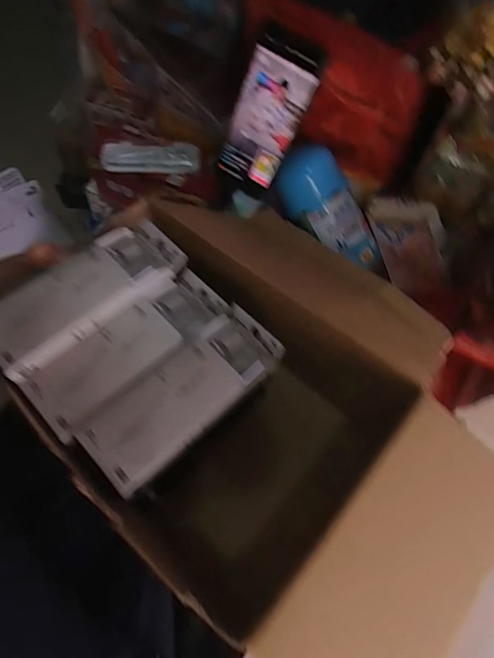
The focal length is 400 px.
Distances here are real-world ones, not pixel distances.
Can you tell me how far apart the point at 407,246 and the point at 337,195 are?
4.24 inches

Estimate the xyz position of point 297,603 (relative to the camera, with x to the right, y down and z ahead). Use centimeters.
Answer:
(2.6, 14.0, 20.7)

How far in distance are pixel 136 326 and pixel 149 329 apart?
0.010 metres

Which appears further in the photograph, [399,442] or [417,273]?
[417,273]

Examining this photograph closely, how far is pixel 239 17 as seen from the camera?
43.7cm

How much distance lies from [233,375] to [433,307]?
1.255ft

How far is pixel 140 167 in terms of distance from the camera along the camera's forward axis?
546mm

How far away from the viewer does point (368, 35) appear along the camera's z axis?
0.374m

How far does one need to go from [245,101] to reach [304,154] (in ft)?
0.283

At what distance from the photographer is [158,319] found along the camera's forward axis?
30.8 centimetres

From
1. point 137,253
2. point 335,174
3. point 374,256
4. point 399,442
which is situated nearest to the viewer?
point 399,442

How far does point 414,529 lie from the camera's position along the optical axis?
0.225m

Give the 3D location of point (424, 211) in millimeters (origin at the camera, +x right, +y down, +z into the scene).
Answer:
(203, -135, 455)

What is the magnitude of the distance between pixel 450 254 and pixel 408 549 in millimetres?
372

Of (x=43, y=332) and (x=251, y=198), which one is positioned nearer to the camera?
(x=43, y=332)

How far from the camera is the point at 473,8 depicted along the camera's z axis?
26.8 centimetres

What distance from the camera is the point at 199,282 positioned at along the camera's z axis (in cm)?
33.4

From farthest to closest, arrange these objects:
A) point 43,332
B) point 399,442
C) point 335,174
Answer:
point 335,174
point 43,332
point 399,442

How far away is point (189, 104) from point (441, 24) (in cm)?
30.7

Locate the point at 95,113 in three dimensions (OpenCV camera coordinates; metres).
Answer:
(-0.227, -0.323, 0.604)

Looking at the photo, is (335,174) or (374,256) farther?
(374,256)

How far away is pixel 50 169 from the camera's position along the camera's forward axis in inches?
45.89

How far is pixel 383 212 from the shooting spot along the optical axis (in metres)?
0.490
